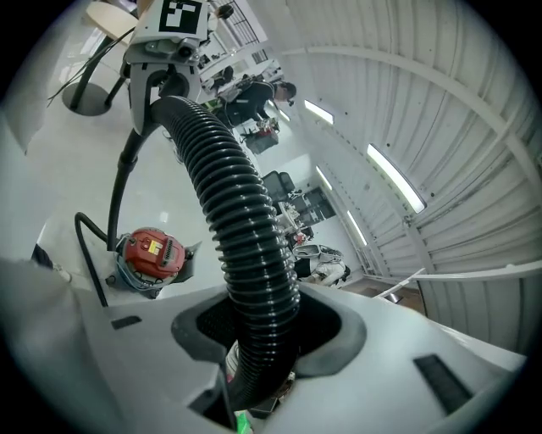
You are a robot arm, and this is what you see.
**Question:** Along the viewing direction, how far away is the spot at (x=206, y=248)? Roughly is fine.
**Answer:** roughly 1.3 meters

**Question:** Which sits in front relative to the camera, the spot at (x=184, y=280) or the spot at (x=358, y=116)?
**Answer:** the spot at (x=184, y=280)

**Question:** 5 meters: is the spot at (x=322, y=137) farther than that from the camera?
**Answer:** no

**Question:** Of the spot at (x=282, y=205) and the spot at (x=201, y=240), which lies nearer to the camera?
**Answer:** the spot at (x=201, y=240)

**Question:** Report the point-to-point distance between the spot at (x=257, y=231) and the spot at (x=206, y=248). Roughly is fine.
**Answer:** roughly 1.5 meters

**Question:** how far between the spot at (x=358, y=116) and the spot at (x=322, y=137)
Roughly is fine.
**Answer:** roughly 1.9 meters

